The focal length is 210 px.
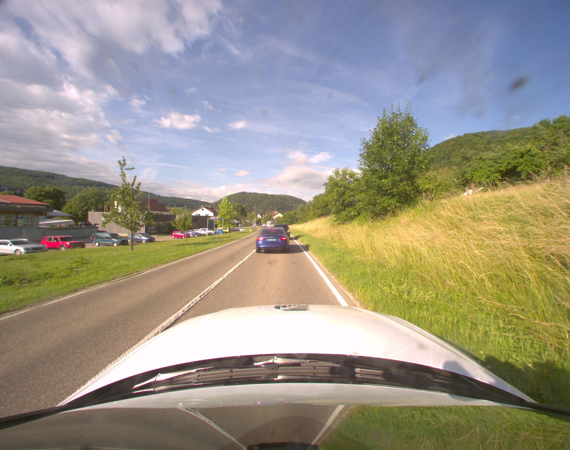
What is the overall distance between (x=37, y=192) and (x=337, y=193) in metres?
99.6

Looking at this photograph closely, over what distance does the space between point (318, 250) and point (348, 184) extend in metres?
12.4

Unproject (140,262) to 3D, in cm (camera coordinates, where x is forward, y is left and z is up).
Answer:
(980, 682, -177)

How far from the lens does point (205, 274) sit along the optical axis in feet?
22.0

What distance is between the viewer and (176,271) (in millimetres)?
6901

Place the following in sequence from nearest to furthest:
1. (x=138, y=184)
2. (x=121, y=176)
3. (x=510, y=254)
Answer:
(x=510, y=254)
(x=121, y=176)
(x=138, y=184)

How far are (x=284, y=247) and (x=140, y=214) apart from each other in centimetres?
1310

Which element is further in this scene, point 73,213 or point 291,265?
point 73,213

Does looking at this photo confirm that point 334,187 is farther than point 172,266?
Yes

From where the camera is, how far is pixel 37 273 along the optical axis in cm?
789

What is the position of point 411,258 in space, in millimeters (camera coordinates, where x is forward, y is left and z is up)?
(6414, -3678, -1045)

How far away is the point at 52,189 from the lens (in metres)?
70.2

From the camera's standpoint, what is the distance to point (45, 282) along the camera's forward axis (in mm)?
7052

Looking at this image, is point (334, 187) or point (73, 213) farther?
point (73, 213)

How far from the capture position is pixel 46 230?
33.3m

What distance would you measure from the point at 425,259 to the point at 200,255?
9.57 metres

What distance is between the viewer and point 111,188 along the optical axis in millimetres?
16632

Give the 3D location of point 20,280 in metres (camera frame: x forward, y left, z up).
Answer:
(6.56, 8.25, -1.73)

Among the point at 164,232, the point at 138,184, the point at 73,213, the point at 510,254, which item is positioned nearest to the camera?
the point at 510,254

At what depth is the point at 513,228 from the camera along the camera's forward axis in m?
5.41

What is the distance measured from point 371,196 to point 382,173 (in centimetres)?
202

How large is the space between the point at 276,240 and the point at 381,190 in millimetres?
9370

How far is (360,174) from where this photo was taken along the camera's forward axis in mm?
16247
